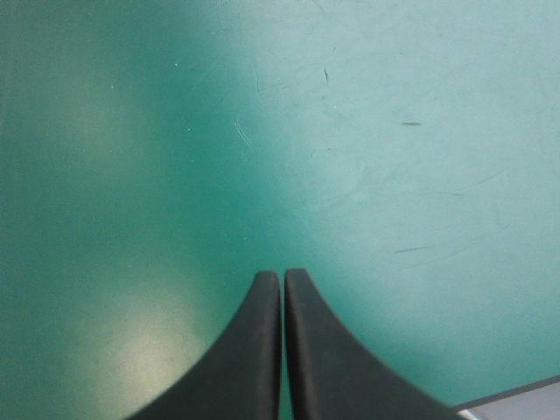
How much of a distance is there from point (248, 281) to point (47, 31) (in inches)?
7.48

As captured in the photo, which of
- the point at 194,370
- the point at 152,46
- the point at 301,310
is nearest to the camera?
the point at 194,370

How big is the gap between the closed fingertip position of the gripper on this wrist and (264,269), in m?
0.092

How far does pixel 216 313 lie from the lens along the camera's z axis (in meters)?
0.210

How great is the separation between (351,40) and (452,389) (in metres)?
0.176

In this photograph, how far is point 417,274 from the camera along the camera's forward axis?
0.202 metres

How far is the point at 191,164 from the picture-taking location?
0.751ft

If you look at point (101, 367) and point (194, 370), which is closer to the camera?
point (194, 370)

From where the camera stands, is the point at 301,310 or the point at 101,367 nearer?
the point at 301,310

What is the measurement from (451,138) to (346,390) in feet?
0.579

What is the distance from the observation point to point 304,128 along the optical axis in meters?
0.225

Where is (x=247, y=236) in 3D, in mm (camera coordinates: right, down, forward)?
(-15, 24, 216)

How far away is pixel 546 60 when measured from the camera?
0.217 m

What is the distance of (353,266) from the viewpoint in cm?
20.6

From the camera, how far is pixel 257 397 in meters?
0.063

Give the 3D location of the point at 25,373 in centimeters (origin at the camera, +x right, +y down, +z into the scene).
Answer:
(-12.4, 9.1, 21.6)

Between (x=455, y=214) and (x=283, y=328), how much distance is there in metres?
0.131

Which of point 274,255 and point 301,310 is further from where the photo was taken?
point 274,255

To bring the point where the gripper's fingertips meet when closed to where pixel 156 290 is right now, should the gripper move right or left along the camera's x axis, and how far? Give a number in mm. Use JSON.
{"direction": "left", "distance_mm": 62}

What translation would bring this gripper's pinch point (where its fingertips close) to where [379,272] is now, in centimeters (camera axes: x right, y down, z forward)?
(4.7, 0.8, 8.4)

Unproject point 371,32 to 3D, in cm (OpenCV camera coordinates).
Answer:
(5.1, -8.3, 23.2)

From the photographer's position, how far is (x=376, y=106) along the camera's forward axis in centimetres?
22.3

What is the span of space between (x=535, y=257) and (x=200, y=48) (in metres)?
0.199

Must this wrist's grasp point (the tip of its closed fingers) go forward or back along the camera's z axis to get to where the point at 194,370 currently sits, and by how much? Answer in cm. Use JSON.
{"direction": "back", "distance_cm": 4.8}

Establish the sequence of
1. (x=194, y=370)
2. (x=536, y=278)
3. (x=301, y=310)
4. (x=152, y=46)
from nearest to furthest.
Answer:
(x=194, y=370)
(x=301, y=310)
(x=536, y=278)
(x=152, y=46)

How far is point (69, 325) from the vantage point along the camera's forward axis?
218 millimetres

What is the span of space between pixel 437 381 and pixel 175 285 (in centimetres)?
12.8
